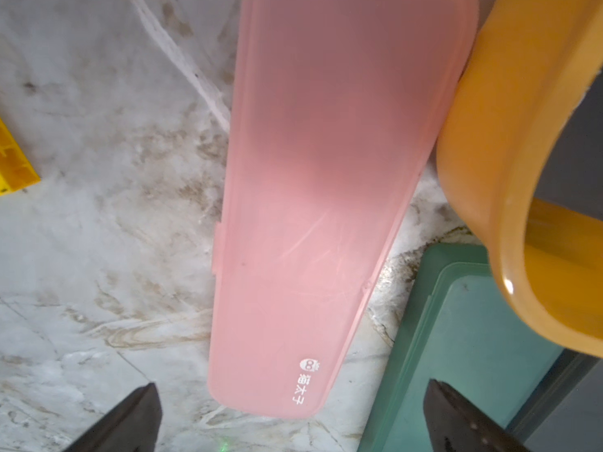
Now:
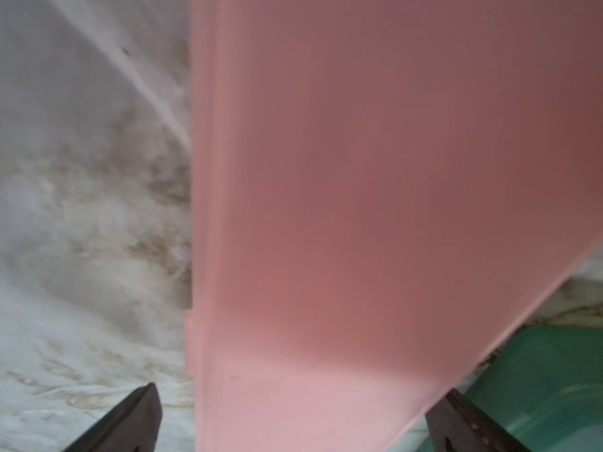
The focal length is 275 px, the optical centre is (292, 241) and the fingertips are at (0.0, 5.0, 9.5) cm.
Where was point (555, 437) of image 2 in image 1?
[443, 303]
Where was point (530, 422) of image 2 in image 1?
[432, 300]
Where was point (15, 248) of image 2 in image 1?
[107, 192]
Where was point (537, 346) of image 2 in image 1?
[434, 253]
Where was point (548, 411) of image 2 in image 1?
[438, 287]
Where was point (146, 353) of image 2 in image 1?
[177, 282]
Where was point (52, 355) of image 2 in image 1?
[106, 287]
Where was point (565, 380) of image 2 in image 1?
[444, 265]
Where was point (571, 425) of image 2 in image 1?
[446, 287]
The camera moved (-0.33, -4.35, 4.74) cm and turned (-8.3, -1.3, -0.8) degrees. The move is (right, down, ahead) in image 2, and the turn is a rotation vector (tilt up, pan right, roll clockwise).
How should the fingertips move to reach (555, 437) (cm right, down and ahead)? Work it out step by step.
Match in image 1: (443, 303)
Lens distortion: small
With the camera's turn undone = (443, 303) rotated by (8.3, 1.3, 0.8) degrees = (447, 265)
Disparity in y = 265 − 437 = -172 px
Pixels from centre = 265 − 241 = 24 px
Depth = (focal length × move down − pixels from centre × move ahead) / disparity = (275 × (-4.35) − 24 × 4.74) / (-172) = (-1196.25 − 113.76) / (-172) = -1310.01 / (-172) = 7.6 cm
Right of the camera ≈ 7.3 cm
Down from the camera ≈ 5.1 cm
From the fingertips = (right, down, depth) − fingertips = (7.3, 5.1, 7.6) − (0.0, 5.0, 9.5) = (7.3, 0.1, -1.9) cm
Between the fingers? no
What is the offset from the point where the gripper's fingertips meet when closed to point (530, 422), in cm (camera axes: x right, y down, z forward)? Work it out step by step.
Match in image 1: (432, 300)
Lens distortion: small
With the camera's turn undone = (432, 300) rotated by (8.3, 1.3, 0.8) degrees = (436, 262)
Disparity in y = 262 − 422 = -160 px
Pixels from centre = 262 − 241 = 21 px
Depth = (focal length × move down − pixels from centre × move ahead) / disparity = (275 × (-4.35) − 21 × 4.74) / (-160) = (-1196.25 − 99.54) / (-160) = -1295.79 / (-160) = 8.1 cm
Right of the camera ≈ 7.1 cm
Down from the camera ≈ 5.0 cm
From the fingertips = (right, down, depth) − fingertips = (7.1, 5.0, 8.1) − (0.0, 5.0, 9.5) = (7.1, 0.0, -1.4) cm
Between the fingers? no
